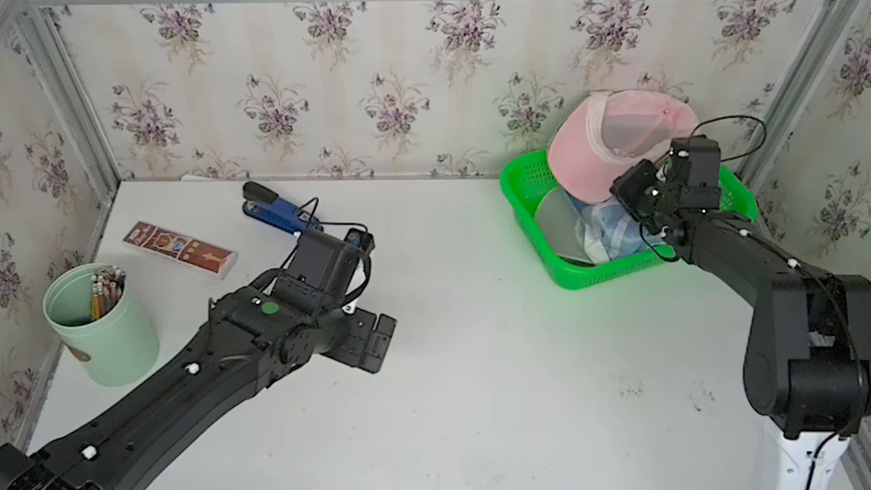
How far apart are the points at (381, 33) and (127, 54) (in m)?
0.411
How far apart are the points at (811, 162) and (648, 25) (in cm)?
35.8
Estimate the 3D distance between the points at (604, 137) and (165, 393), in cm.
84.7
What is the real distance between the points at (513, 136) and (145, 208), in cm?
67.0
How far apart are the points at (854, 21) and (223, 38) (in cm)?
96.3
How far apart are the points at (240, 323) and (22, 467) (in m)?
0.192
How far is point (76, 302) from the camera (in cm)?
92.3
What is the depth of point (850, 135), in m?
1.019
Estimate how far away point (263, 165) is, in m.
1.228
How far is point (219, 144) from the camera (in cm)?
120.5
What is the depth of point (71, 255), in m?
1.135
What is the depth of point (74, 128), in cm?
112.1
